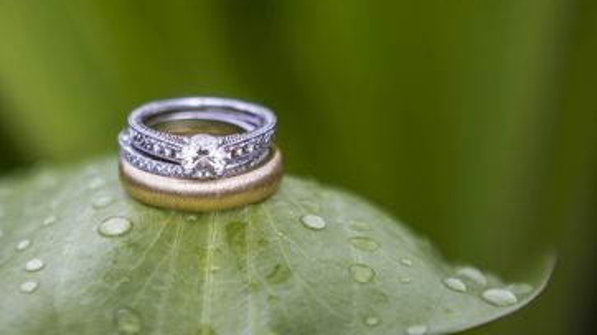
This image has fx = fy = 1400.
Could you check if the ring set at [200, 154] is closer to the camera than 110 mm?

No.

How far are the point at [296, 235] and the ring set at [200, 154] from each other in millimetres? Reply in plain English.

That's roughly 20 mm.

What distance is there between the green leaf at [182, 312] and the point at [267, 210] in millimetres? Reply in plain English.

Looks like 23 mm.

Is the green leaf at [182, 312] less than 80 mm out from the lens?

No.

